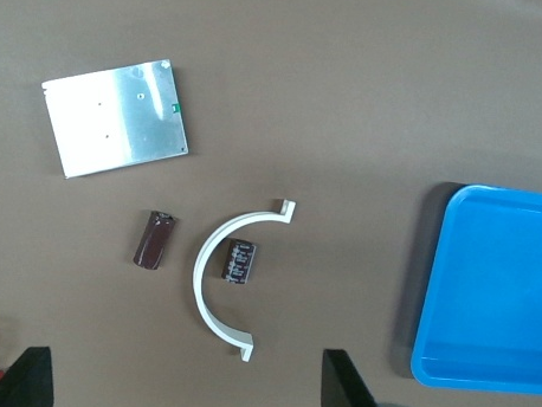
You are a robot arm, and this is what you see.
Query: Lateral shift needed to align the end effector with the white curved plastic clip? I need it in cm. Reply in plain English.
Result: Taken left-right from the claw, the white curved plastic clip is located 3.5 centimeters to the right.
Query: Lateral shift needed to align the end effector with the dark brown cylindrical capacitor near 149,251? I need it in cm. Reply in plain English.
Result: Taken left-right from the claw, the dark brown cylindrical capacitor near 149,251 is located 6.4 centimeters to the left.
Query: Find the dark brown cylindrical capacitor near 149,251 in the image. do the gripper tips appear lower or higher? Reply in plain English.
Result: In the image, the gripper tips appear lower than the dark brown cylindrical capacitor near 149,251.
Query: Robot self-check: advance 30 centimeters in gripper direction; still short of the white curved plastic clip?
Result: Yes.
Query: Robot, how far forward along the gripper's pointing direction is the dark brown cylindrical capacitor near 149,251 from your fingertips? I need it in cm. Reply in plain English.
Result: The dark brown cylindrical capacitor near 149,251 lies ahead of the gripper tips, along the gripper axis, by 34.8 centimeters.
